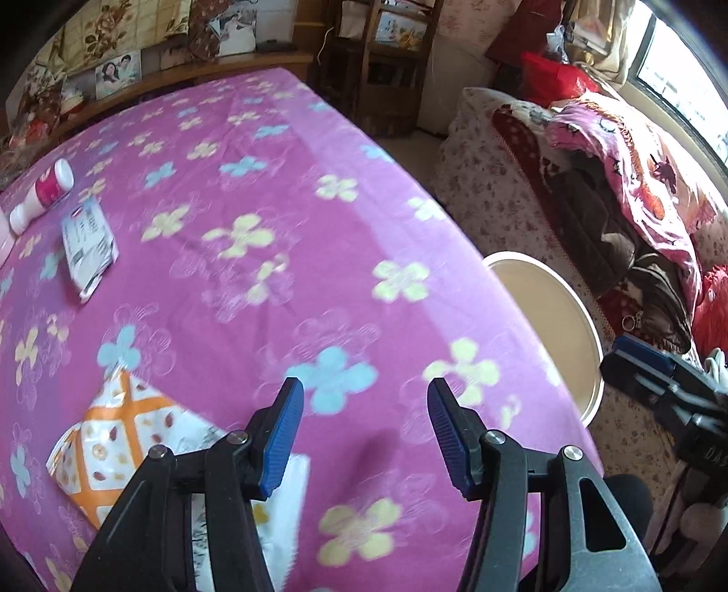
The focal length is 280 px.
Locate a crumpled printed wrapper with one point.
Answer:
(89, 243)

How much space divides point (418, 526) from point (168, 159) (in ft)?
1.245

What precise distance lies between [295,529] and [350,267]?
152 mm

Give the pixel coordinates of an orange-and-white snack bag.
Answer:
[113, 437]

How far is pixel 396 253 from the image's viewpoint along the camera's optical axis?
0.636 ft

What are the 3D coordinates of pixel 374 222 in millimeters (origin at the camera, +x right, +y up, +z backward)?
(8, 69, -207)

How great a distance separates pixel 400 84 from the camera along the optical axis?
3.611ft

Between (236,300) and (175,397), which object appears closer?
(175,397)

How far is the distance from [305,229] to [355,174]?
3.63 inches

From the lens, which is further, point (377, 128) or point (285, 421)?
point (377, 128)

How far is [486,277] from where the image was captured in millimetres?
203

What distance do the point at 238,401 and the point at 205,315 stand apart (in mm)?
54

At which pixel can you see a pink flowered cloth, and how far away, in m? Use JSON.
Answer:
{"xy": [282, 191], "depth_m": 0.208}

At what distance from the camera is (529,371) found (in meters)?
0.166

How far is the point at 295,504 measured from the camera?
0.096 metres

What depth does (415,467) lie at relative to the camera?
4.86 inches

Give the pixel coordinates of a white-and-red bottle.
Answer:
(43,194)

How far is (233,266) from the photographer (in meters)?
0.162

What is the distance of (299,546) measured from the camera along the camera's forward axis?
93 mm

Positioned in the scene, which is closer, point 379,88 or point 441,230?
point 441,230

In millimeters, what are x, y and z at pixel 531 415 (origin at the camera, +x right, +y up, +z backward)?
(109, -67, -149)
